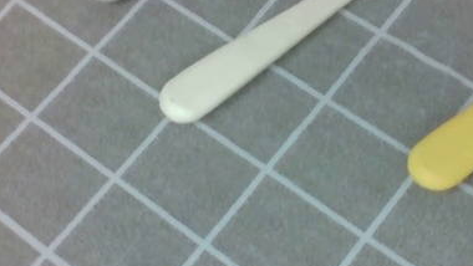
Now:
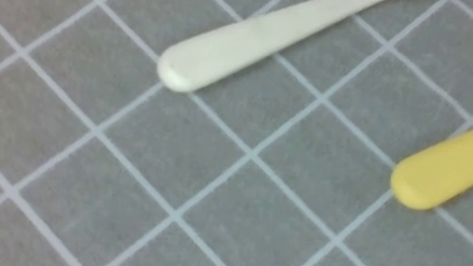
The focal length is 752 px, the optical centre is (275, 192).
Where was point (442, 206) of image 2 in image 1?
[465, 182]
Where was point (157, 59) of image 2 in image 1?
[158, 95]
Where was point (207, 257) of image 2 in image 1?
out of view
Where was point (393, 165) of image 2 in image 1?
[408, 151]
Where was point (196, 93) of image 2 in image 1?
[201, 121]
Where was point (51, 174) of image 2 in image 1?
[81, 228]
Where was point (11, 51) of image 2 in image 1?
[21, 118]
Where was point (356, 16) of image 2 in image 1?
[343, 11]
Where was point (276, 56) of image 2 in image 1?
[273, 67]
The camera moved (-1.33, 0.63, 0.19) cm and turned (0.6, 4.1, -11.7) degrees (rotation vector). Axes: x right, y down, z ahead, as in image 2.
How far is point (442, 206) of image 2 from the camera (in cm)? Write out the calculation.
Match in image 1: (465, 182)
Lens distortion: small
With the camera's turn undone = (465, 182) rotated by (-0.6, -4.1, 11.7) degrees = (406, 223)
Parallax in x = 406 − 442 = -36 px
Pixels from centre = 406 − 275 = 131 px
Depth = (focal length × move right − pixels from centre × move ahead) ÷ parallax = (752 × (-1.33) − 131 × 0.19) ÷ (-36) = (-1000.16 − 24.89) ÷ (-36) = -1025.05 ÷ (-36) = 28.5 cm
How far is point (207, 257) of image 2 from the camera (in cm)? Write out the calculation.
Match in image 1: out of view, so can't triangulate
Estimated depth ≈ 27.9 cm
